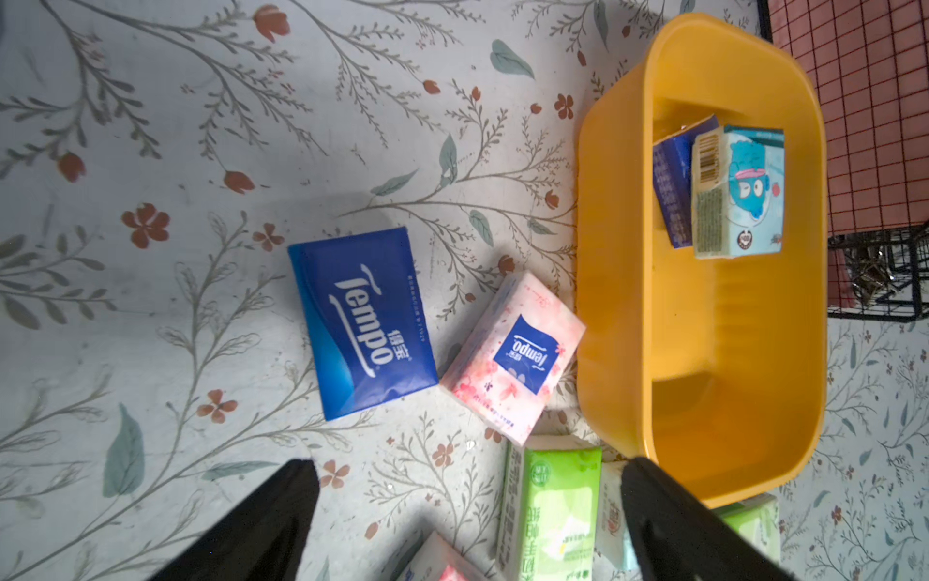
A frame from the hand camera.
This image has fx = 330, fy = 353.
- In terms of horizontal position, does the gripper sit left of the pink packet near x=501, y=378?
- Yes.
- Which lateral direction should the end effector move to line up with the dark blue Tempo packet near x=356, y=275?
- Left.
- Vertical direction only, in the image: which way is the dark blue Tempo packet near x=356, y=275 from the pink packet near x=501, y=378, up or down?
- Up.
